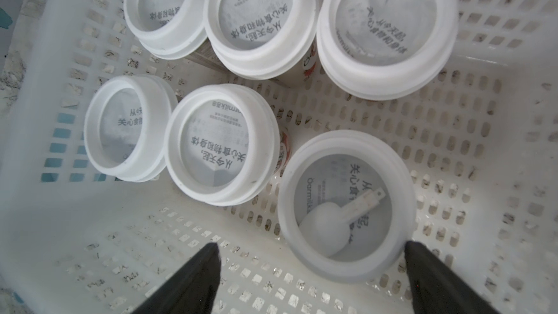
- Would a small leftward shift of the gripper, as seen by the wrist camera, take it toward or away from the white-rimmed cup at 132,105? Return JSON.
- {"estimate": "toward"}
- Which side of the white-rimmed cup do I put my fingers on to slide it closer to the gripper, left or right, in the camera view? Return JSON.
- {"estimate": "left"}
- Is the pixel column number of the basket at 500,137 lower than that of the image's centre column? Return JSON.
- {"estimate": "no"}
